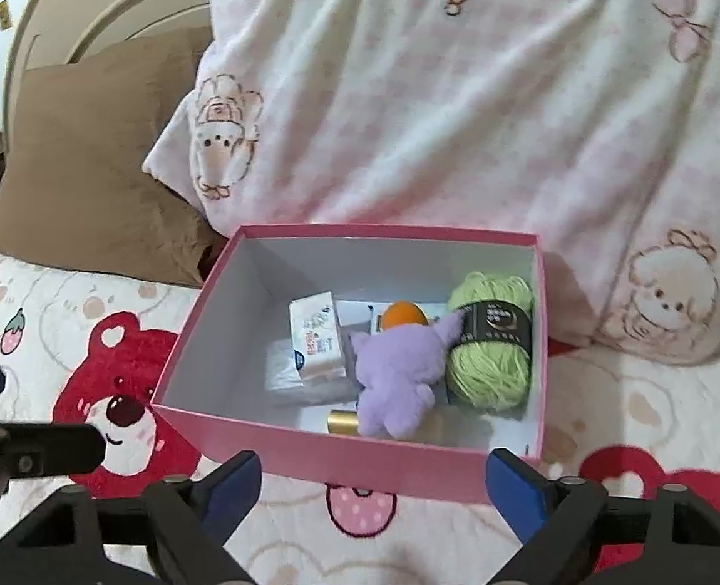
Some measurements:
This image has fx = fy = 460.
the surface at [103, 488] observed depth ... 0.38 m.
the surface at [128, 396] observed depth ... 0.46 m.
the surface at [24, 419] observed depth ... 0.45 m.
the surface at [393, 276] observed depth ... 0.44 m.
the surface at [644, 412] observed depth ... 0.36 m.
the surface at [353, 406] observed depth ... 0.39 m.
